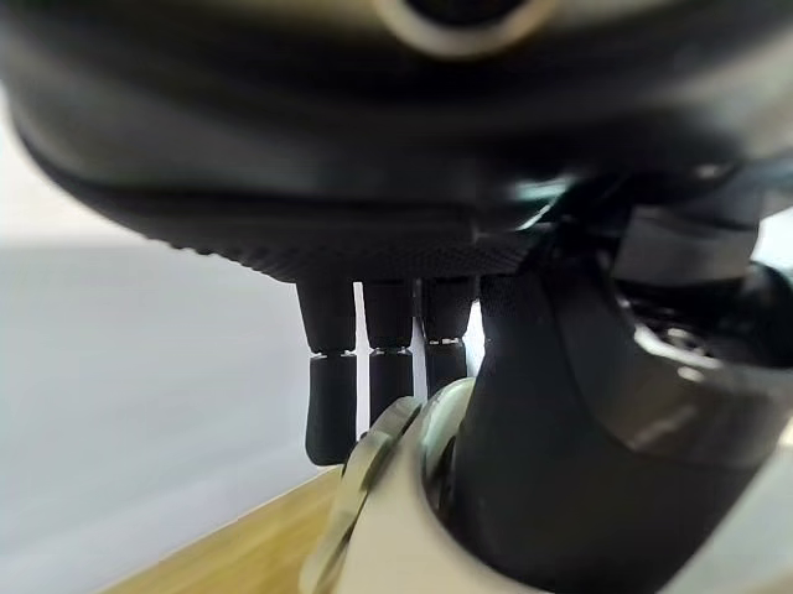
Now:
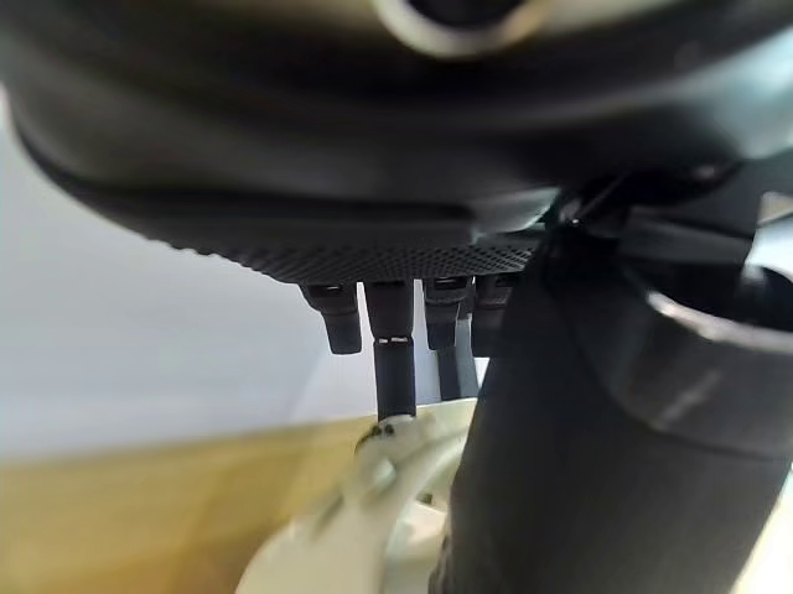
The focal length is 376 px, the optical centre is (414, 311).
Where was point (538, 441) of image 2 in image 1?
on the gripper
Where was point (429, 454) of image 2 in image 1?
hidden
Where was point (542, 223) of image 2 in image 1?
on the gripper
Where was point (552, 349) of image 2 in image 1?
on the gripper
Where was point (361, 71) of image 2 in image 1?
on the gripper
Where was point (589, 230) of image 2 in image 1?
on the gripper
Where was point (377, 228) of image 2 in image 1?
on the gripper
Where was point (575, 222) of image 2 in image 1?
on the gripper
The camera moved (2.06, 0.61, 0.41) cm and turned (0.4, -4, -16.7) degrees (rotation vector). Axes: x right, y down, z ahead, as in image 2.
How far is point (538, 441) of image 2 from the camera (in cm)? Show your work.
Same point in image 1: it moves with the camera, so can't triangulate
Depth: about 6.3 cm
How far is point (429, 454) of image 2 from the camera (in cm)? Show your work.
Same point in image 1: hidden, so can't triangulate
Depth: about 13.3 cm
